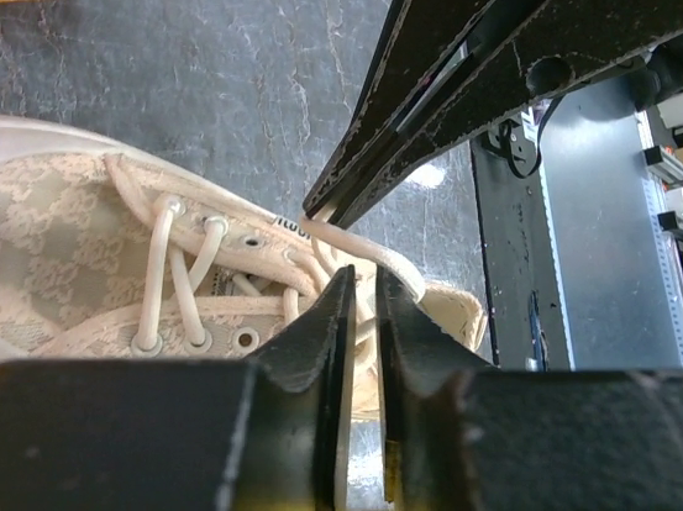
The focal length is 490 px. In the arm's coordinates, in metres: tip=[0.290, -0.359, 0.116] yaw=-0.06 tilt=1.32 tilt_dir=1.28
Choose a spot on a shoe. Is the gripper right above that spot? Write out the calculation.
Shoe: pixel (106, 252)
Spot straight below the gripper: (215, 316)
Gap right in the picture ≈ -0.058 m
Gap up in the picture ≈ 0.013 m
Picture right, in the arm's axes = (cos(yaw), sin(yaw)) = (cos(-0.06), sin(-0.06)) = (0.998, -0.060)
Picture up, in the arm's axes = (-sin(yaw), cos(yaw)) = (0.060, 0.998)
Move = gap right · picture right + gap up · picture up = -0.058 · (0.998, -0.060) + 0.013 · (0.060, 0.998) = (-0.057, 0.016) m
Target = tip + move = (0.290, -0.359) + (-0.057, 0.016) = (0.233, -0.343) m
Distance to move = √((-0.057)² + 0.016²) = 0.059 m
Lined up (within 0.02 m)? 0.059 ≥ 0.02, so no
